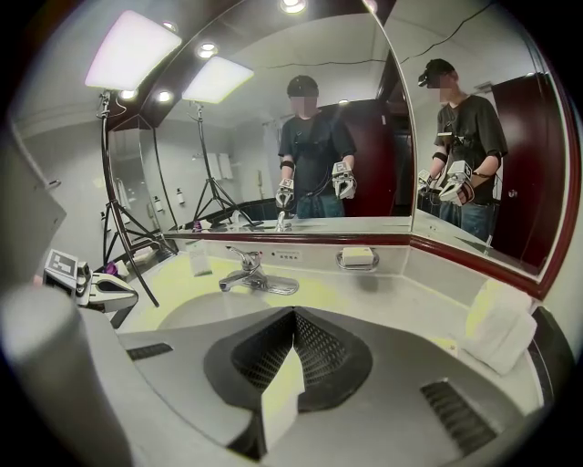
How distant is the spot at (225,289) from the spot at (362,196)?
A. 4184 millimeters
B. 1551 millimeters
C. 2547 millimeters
B. 1551 millimeters
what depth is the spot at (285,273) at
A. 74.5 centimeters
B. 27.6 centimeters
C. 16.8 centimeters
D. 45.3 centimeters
D. 45.3 centimeters
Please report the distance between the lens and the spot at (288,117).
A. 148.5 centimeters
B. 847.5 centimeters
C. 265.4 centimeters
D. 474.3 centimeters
A. 148.5 centimeters
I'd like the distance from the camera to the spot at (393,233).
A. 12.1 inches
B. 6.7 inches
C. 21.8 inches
A. 12.1 inches
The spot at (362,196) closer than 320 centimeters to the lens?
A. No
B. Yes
B. Yes
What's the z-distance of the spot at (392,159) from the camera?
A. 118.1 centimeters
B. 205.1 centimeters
A. 118.1 centimeters
